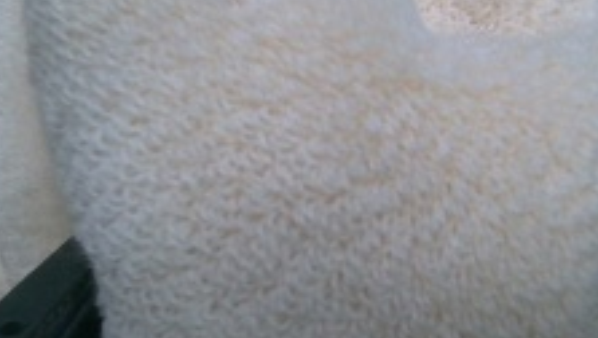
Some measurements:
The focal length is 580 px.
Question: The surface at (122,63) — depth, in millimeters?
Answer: 66 millimeters

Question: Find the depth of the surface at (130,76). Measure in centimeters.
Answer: 6.6 centimeters

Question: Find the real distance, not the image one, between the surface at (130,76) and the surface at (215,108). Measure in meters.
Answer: 0.010 meters

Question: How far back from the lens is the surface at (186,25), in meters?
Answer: 0.067 meters

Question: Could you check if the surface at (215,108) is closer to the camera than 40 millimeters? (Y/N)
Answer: N

